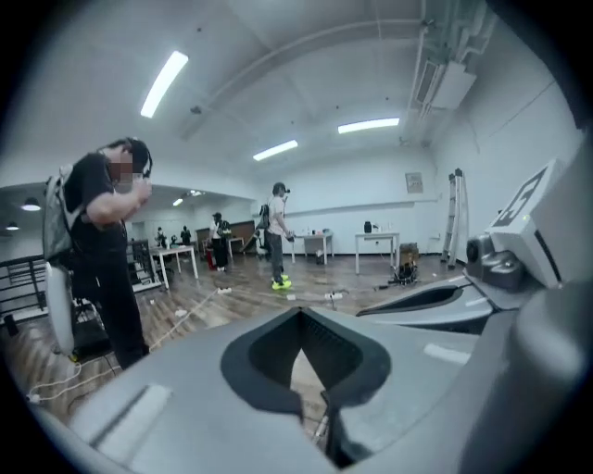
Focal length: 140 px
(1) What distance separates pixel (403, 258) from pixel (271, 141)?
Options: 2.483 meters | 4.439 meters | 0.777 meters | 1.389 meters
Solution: 4.439 meters
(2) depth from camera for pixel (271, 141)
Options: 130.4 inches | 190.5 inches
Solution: 130.4 inches
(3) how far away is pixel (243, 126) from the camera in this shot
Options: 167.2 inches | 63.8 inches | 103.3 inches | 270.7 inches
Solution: 103.3 inches
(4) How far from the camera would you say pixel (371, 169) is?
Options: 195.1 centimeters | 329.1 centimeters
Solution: 329.1 centimeters
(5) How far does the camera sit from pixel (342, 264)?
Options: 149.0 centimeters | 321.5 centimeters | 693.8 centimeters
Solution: 321.5 centimeters
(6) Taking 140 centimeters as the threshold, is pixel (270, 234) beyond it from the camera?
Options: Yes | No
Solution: Yes
